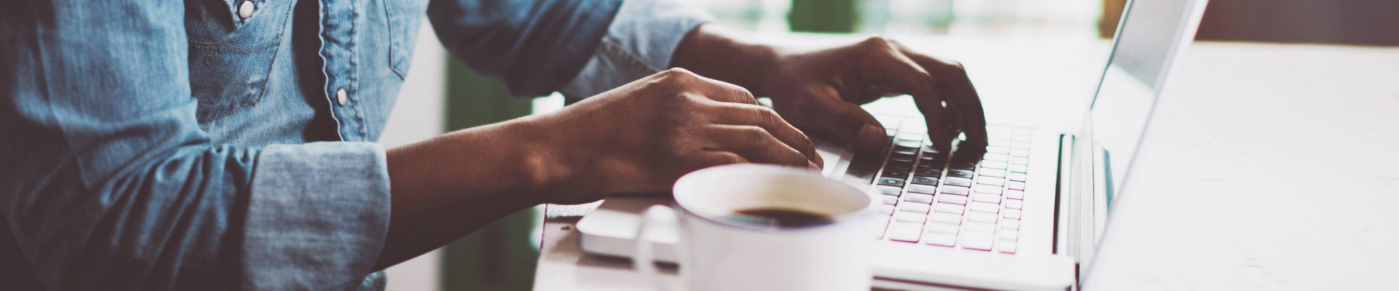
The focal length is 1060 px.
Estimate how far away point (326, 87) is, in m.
0.786
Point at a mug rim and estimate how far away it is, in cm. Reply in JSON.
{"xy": [754, 224], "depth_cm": 40.3}
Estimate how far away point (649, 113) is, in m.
0.612
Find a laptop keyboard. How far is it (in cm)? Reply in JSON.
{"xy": [949, 188], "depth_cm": 67.5}
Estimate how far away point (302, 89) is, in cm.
78.9
